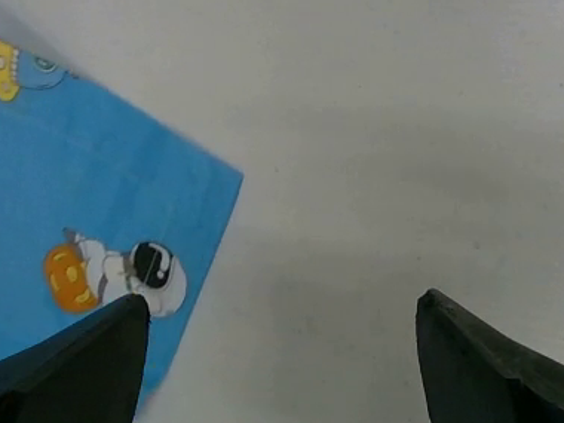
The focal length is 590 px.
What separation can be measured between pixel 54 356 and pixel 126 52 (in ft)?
0.57

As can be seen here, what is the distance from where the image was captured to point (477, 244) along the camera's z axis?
7.60 inches

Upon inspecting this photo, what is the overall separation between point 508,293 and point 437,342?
78mm

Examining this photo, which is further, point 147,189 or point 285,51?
point 147,189

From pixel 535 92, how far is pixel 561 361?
88 mm

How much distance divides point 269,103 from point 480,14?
80 mm

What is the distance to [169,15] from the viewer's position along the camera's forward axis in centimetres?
23.3

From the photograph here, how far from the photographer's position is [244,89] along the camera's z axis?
224 mm

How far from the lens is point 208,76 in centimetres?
23.0

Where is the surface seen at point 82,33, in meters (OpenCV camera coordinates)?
(-0.085, -0.076, 0.256)

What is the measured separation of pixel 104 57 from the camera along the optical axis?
0.25m

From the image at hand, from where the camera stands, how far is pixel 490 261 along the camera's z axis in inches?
7.57

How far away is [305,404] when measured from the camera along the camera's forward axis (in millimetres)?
243

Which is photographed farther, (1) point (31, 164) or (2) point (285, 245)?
(1) point (31, 164)

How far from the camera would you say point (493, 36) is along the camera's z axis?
0.18 metres

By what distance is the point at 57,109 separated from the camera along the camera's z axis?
26.9 centimetres

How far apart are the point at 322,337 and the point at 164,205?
3.45 inches

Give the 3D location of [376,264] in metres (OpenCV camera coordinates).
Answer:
(0.034, 0.020, 0.213)

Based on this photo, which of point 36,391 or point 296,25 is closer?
point 36,391

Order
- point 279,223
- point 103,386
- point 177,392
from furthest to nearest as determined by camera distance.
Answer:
point 177,392 → point 279,223 → point 103,386

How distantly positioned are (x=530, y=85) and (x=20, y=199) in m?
0.23

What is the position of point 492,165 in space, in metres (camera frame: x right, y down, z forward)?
(0.067, -0.015, 0.186)

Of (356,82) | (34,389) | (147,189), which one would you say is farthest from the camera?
(147,189)
